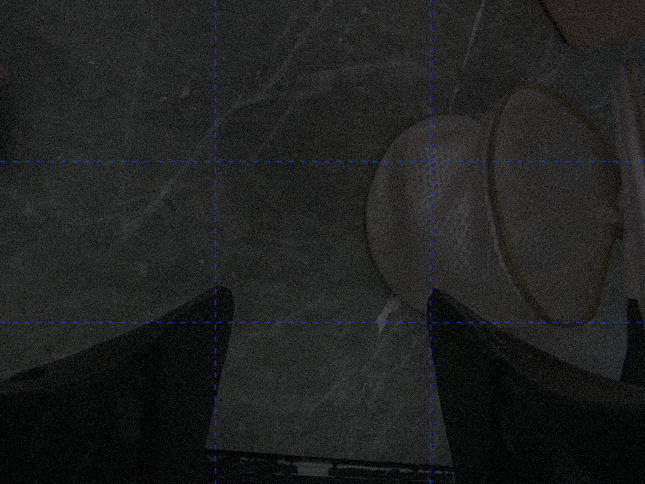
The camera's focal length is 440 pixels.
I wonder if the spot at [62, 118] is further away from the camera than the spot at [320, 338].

No.

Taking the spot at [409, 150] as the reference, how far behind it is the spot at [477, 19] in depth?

Roughly 7.7 cm.

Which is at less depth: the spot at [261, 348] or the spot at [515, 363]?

The spot at [515, 363].

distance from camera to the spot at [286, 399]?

Roughly 31.2 cm.

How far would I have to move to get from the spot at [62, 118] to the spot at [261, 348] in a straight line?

Roughly 18.0 cm.

